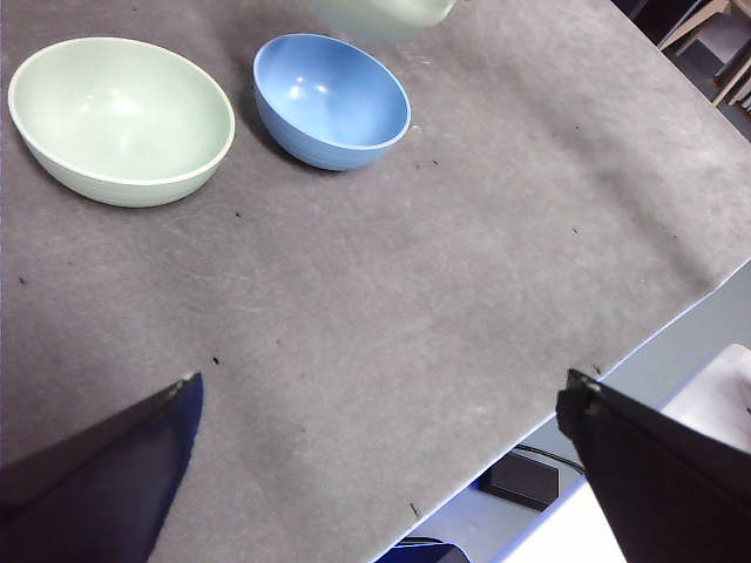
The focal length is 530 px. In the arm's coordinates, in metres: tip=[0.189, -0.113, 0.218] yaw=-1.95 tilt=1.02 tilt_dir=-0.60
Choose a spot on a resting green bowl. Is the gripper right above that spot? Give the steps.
Resting green bowl: pixel (122, 117)
Where the gripper would land: (253, 542)
Offset right in the picture ≈ -0.140 m
Offset up in the picture ≈ 0.280 m
Picture right, in the arm's axes = (cos(yaw), sin(yaw)) = (cos(-1.95), sin(-1.95)) = (-0.370, -0.929)
Picture up, in the arm's axes = (-sin(yaw), cos(yaw)) = (0.929, -0.370)
Move = offset right · picture right + offset up · picture up = -0.140 · (-0.370, -0.929) + 0.280 · (0.929, -0.370) = (0.312, 0.026) m
New position = tip + move = (0.189, -0.113) + (0.312, 0.026) = (0.501, -0.087) m
Length of the move = √(0.312² + 0.026²) = 0.313 m
Lined up (within 0.02 m)? 0.313 ≥ 0.02, so no
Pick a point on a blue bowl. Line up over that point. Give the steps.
Blue bowl: pixel (330, 100)
Where the gripper would land: (253, 542)
Offset right in the picture ≈ 0.016 m
Offset up in the picture ≈ 0.374 m
Picture right, in the arm's axes = (cos(yaw), sin(yaw)) = (cos(-1.95), sin(-1.95)) = (-0.370, -0.929)
Picture up, in the arm's axes = (-sin(yaw), cos(yaw)) = (0.929, -0.370)
Move = offset right · picture right + offset up · picture up = 0.016 · (-0.370, -0.929) + 0.374 · (0.929, -0.370) = (0.342, -0.153) m
New position = tip + move = (0.189, -0.113) + (0.342, -0.153) = (0.531, -0.266) m
Length of the move = √(0.342² + (-0.153)²) = 0.375 m
Lined up before moving (within 0.02 m)? 0.375 ≥ 0.02, so no
